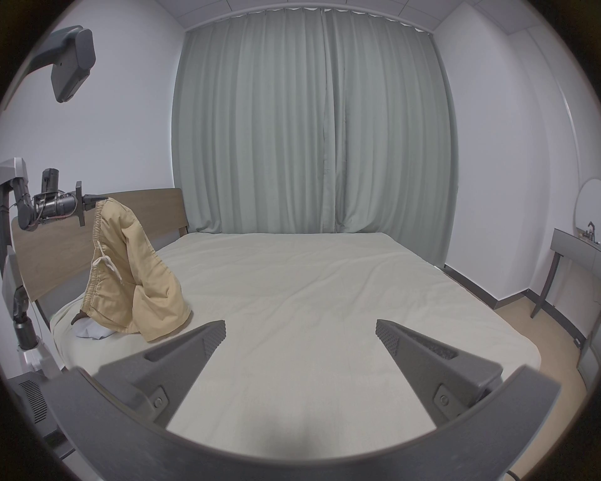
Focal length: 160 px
range the spot at 176,113 to the spot at 388,249 (inches): 88
range the spot at 304,382 to the spot at 207,229 (inches): 63
range the spot at 246,160 to the spot at 363,192 (inches): 42
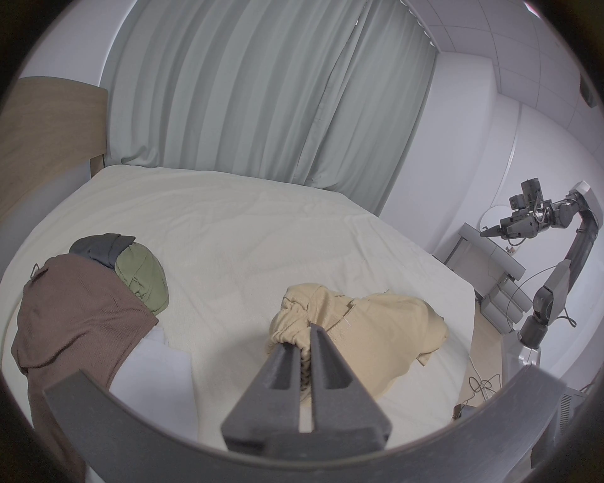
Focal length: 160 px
range the spot at 198,188 to the spot at 233,321 (inches): 25
range the spot at 237,298 to the spot at 387,194 (inches): 85
range the spot at 305,139 to the spot at 216,270 (inches): 48
